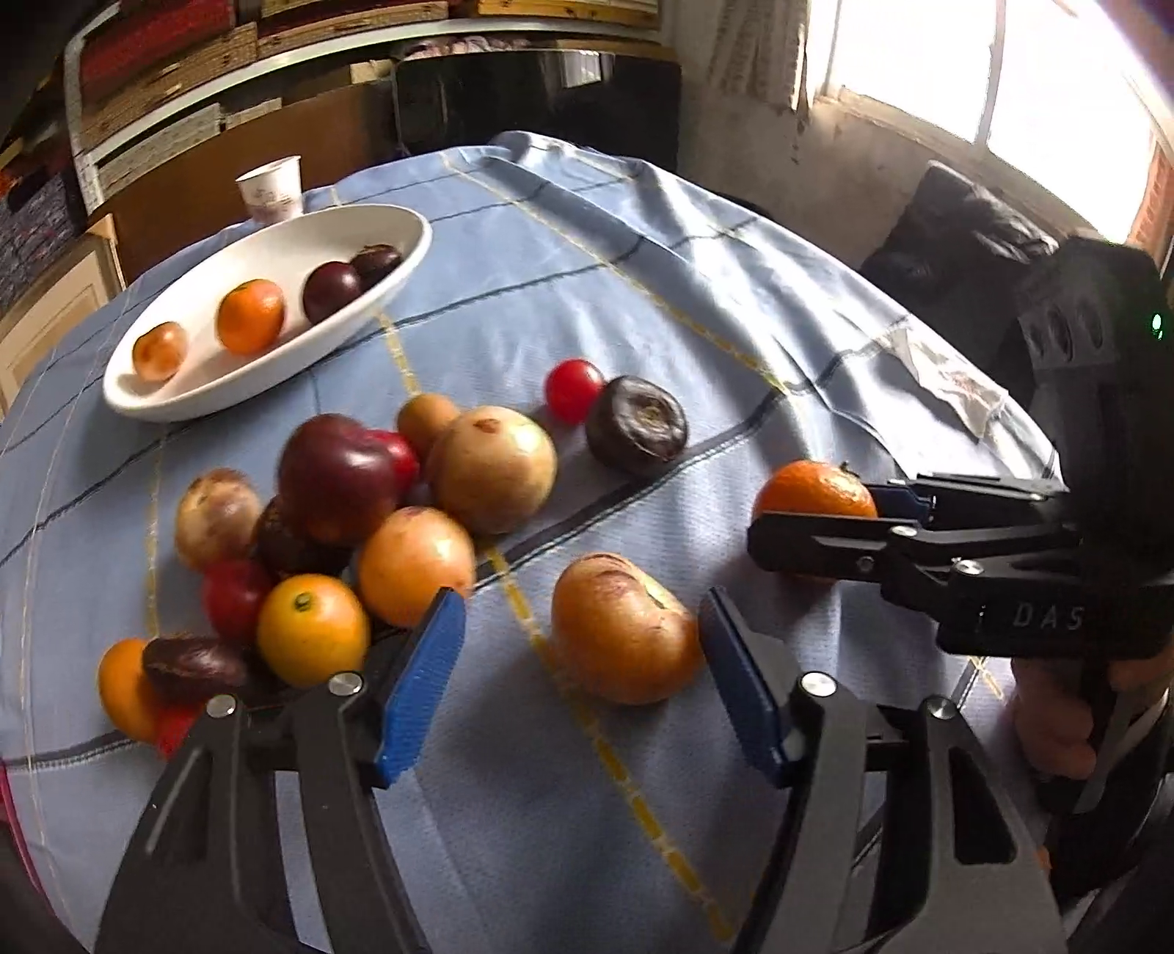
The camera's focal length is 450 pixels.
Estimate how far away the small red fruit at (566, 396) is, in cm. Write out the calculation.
Actual size ≈ 2.9 cm
Edge pixels: (554, 418), (587, 360)
Apparent size = √((587 - 554)² + (418 - 360)²) = 67 px
Distance from the camera = focal length · actual size / apparent size = 450 · 2.9 / 67 = 19.5 cm
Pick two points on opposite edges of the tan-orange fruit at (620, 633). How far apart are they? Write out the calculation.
Actual size ≈ 3.3 cm
Edge pixels: (579, 685), (660, 585)
Apparent size = √((660 - 579)² + (685 - 585)²) = 129 px
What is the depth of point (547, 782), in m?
0.108
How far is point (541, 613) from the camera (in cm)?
14.3
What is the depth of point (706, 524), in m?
0.167
